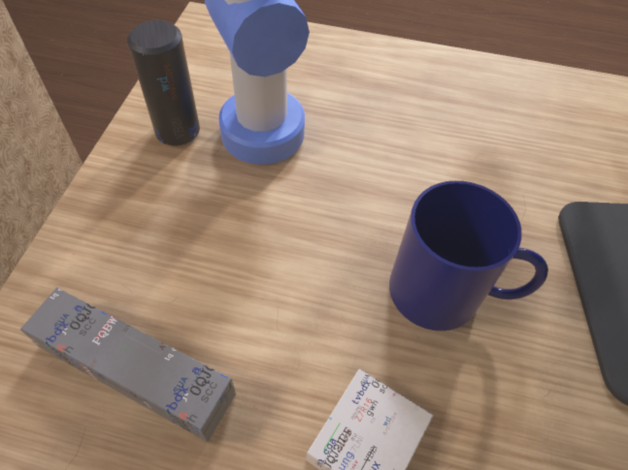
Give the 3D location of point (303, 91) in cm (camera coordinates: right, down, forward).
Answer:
(-1.4, -18.3, 66.7)

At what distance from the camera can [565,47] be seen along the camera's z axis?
6.662 ft

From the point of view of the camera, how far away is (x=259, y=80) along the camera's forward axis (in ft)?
1.704

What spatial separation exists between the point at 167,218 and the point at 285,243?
0.129 meters

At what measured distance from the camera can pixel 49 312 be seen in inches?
17.41

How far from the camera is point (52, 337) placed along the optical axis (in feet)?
1.411

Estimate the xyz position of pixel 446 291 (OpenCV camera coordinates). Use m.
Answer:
(0.107, 0.046, 0.429)

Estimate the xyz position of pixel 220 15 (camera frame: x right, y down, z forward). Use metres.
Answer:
(-0.084, -0.199, 0.470)

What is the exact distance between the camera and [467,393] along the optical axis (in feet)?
1.507

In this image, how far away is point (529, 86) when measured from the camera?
687mm

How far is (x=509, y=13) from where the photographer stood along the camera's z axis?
2.147m

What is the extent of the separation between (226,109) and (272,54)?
129 millimetres

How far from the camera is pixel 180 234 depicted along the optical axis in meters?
0.540

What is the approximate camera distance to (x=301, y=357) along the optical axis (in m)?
0.472
